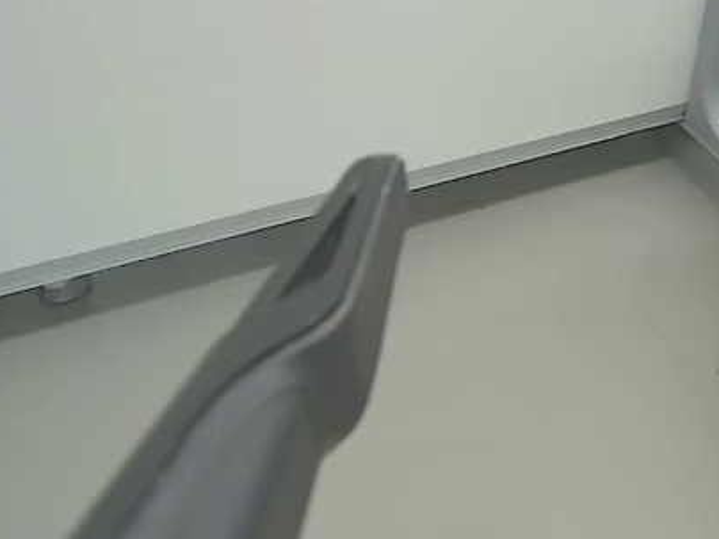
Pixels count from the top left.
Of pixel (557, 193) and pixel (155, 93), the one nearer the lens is pixel (155, 93).
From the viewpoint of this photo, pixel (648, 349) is 0.679 meters away.
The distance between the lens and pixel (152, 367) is 0.721 meters.
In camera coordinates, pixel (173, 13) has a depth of 0.597 meters.
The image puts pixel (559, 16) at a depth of 0.684 meters.
